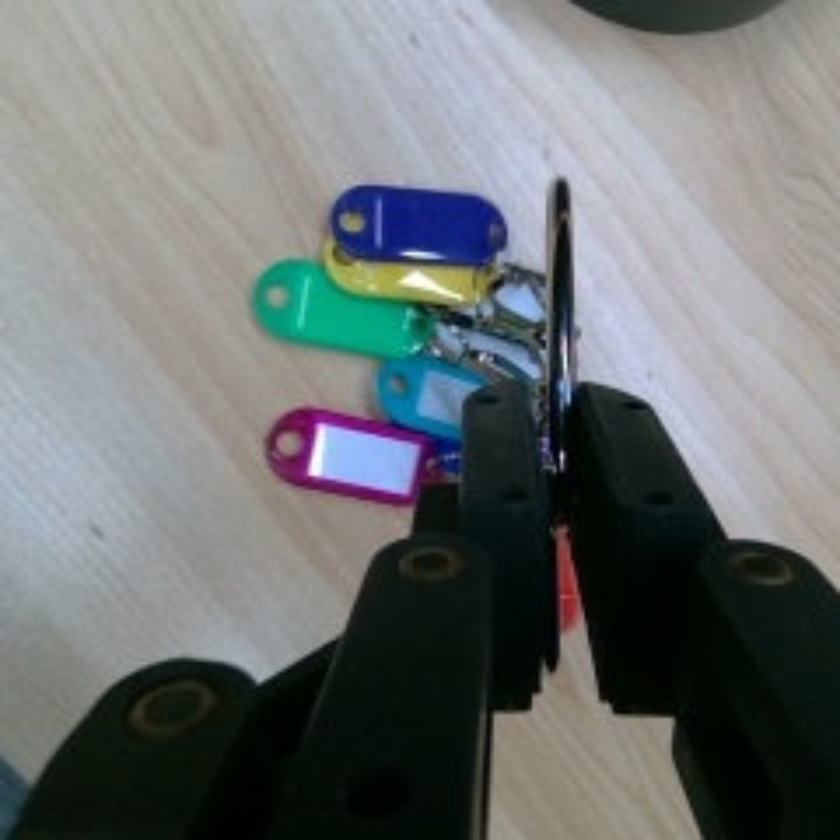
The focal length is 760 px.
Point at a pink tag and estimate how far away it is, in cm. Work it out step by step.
Pixel: (337, 453)
Edges: (267, 438), (421, 471)
Size in the image = sqrt((421 - 267)^2 + (471 - 438)^2) = 157 px
Actual size ≈ 4.2 cm
Distance from the camera = focal length * actual size / size in the image = 760 * 4.2 / 157 = 20.3 cm
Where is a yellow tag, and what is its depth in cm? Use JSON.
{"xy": [400, 281], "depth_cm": 20.3}
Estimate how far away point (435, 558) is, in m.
0.075
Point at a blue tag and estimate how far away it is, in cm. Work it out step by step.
Pixel: (393, 222)
Edges: (330, 221), (505, 228)
Size in the image = sqrt((505 - 330)^2 + (228 - 221)^2) = 175 px
Actual size ≈ 4.8 cm
Distance from the camera = focal length * actual size / size in the image = 760 * 4.8 / 175 = 20.8 cm
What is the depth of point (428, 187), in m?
0.211
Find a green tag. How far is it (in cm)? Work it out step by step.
Pixel: (313, 313)
Edges: (261, 284), (415, 352)
Size in the image = sqrt((415 - 261)^2 + (352 - 284)^2) = 168 px
Actual size ≈ 4.4 cm
Distance from the camera = focal length * actual size / size in the image = 760 * 4.4 / 168 = 19.9 cm
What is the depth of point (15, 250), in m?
0.183
